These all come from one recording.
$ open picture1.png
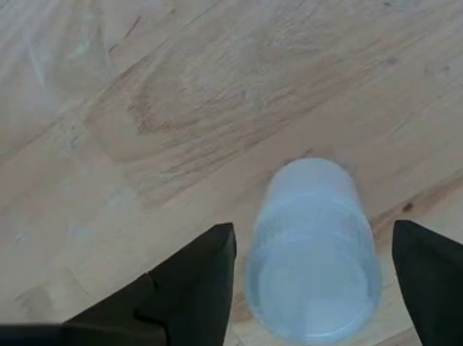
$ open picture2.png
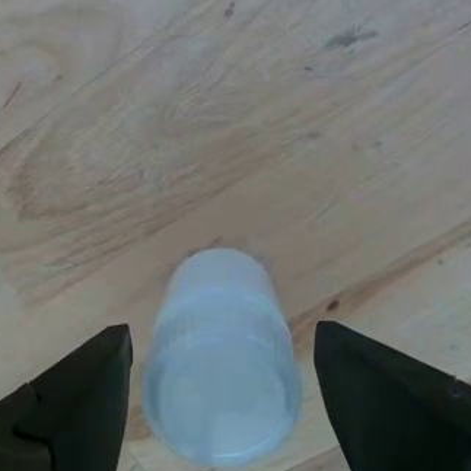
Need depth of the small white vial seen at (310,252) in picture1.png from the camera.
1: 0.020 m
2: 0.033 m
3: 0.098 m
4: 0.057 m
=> 3
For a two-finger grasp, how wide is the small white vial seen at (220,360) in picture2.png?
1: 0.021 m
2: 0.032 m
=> 2
